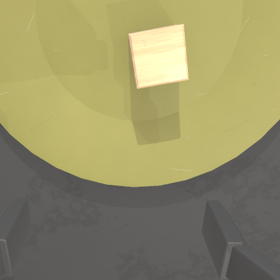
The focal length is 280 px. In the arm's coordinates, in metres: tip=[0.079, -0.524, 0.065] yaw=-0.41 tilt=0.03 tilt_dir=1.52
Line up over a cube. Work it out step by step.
Cube: pixel (158, 56)
Going straight down, the gripper lands at: (118, 168)
Offset right in the image ≈ 0.020 m
Offset up in the image ≈ 0.079 m
Image right, in the arm's axes = (cos(yaw), sin(yaw)) = (cos(-0.41), sin(-0.41)) = (0.917, -0.399)
Image up, in the arm's axes = (-sin(yaw), cos(yaw)) = (0.399, 0.917)
Move = offset right × image right + offset up × image up = 0.020 × (0.917, -0.399) + 0.079 × (0.399, 0.917) = (0.050, 0.064) m
Goal = tip + move = (0.079, -0.524) + (0.050, 0.064) = (0.129, -0.460) m
Distance to move = √(0.050² + 0.064²) = 0.081 m
Already lined up (within 0.02 m)? 0.081 ≥ 0.02, so no
